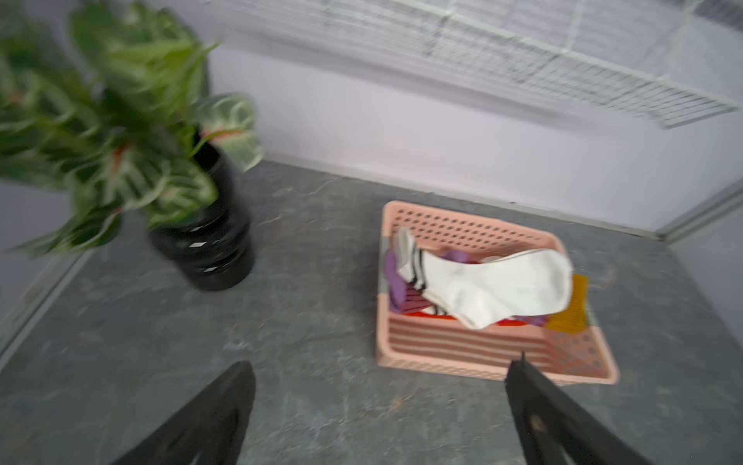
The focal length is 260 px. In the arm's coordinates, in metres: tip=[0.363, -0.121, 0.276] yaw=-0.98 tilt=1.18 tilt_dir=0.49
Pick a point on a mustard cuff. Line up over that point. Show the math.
Mustard cuff: pixel (570, 310)
Going straight down, the gripper lands at: (319, 434)
Offset right in the image ≈ 0.322 m
Offset up in the image ≈ 0.127 m
Image right, in the arm's axes = (cos(yaw), sin(yaw)) = (cos(-0.98), sin(-0.98)) = (0.557, -0.830)
Image up, in the arm's axes = (-sin(yaw), cos(yaw)) = (0.830, 0.557)
Move = offset right × image right + offset up × image up = 0.322 × (0.557, -0.830) + 0.127 × (0.830, 0.557) = (0.285, -0.197) m
New position = tip + move = (0.363, -0.121) + (0.285, -0.197) = (0.648, -0.318) m
Length of the move = √(0.285² + (-0.197)²) = 0.346 m
Lined up already (within 0.02 m)? 0.346 ≥ 0.02, so no
